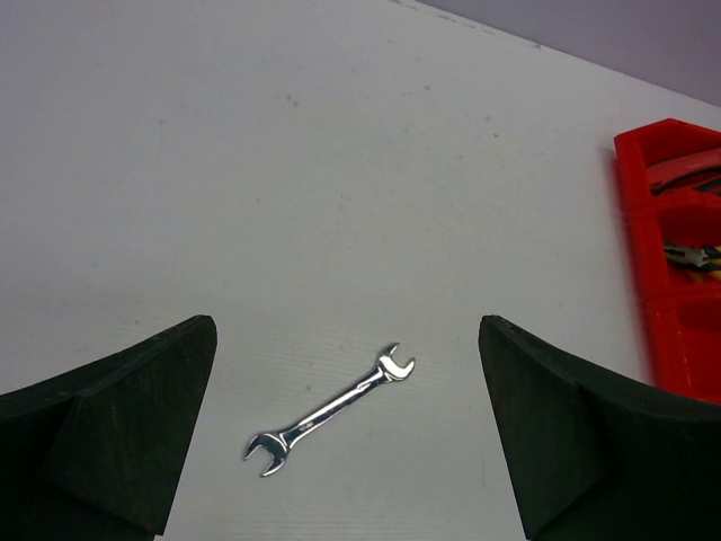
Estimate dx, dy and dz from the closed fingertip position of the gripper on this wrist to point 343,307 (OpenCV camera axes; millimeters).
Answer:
(-13, 12, 268)

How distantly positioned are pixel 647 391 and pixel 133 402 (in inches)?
4.19

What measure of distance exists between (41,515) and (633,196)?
0.648 metres

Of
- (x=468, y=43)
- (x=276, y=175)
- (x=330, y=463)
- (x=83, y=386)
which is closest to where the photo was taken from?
(x=83, y=386)

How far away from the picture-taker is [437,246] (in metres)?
0.474

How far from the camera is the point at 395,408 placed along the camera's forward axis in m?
0.397

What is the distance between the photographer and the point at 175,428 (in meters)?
0.118

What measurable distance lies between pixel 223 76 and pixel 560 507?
1.648 feet

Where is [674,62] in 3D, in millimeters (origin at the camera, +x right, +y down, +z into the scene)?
(492, -339, 689)

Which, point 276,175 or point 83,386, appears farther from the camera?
point 276,175

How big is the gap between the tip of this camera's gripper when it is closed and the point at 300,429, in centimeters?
24.8

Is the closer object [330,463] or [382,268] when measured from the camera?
[330,463]

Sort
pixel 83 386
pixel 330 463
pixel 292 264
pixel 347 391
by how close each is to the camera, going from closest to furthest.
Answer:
pixel 83 386
pixel 330 463
pixel 347 391
pixel 292 264

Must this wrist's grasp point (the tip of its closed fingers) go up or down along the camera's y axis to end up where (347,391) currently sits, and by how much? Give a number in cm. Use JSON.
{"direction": "down", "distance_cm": 8.5}

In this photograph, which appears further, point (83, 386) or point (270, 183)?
point (270, 183)

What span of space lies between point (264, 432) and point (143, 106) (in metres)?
0.333

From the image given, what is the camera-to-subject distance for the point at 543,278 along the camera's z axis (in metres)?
0.501

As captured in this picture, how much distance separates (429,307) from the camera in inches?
17.50

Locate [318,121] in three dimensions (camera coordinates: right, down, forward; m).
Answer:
(-0.050, -0.172, 0.488)

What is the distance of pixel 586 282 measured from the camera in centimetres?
51.8

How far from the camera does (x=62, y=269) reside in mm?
358

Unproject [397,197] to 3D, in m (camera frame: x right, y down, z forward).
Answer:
(0.037, -0.086, 0.481)

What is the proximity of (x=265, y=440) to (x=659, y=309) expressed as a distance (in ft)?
1.481

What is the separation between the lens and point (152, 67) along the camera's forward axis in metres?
0.451

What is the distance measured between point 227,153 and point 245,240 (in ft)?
0.317

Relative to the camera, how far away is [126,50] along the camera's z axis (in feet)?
1.472

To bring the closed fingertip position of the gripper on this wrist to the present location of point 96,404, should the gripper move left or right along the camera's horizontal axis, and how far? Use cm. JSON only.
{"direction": "left", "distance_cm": 4.6}
